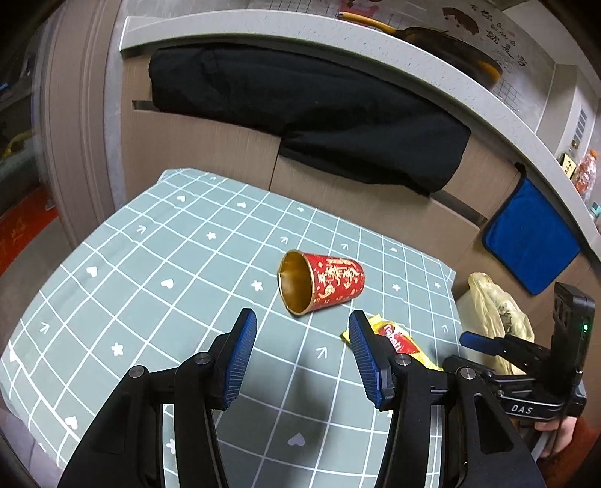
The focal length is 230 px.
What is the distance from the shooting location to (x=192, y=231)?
0.975 ft

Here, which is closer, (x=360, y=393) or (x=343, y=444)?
(x=343, y=444)

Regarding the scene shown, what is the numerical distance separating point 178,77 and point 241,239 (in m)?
0.371

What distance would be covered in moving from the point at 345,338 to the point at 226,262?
169 mm

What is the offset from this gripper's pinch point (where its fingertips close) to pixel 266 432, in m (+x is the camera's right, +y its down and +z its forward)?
(-0.030, 0.116, 0.021)

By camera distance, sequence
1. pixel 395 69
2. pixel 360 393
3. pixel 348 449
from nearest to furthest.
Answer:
1. pixel 348 449
2. pixel 360 393
3. pixel 395 69

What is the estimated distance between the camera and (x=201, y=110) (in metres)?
0.366

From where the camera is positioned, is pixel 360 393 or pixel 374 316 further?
pixel 374 316

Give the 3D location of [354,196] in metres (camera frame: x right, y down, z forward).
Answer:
(0.099, -0.108, 0.415)

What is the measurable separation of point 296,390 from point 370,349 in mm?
142

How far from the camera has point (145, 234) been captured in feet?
0.862

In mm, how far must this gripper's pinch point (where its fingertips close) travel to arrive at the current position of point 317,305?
99

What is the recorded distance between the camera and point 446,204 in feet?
1.243

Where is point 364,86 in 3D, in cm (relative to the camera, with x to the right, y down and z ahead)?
(9.8, -25.9, 28.0)

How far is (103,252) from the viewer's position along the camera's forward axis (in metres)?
0.215

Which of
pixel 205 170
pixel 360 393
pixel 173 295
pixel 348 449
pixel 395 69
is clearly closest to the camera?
pixel 348 449

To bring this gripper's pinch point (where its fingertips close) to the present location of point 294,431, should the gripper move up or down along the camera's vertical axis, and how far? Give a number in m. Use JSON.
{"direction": "down", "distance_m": 0.119}

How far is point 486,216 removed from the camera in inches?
13.81

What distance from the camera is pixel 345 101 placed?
29.8cm

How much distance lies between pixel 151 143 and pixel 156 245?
0.378 meters

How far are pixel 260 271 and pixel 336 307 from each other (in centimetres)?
10.3

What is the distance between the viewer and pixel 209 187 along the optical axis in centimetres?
38.9

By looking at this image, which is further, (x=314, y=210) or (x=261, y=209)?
(x=314, y=210)

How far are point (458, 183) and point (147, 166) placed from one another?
2.396 ft

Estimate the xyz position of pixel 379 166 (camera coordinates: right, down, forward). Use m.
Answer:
(0.128, -0.144, 0.347)

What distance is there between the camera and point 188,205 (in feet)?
1.098

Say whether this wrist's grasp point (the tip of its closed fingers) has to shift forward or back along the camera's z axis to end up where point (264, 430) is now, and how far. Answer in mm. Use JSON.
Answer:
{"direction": "forward", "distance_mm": 22}
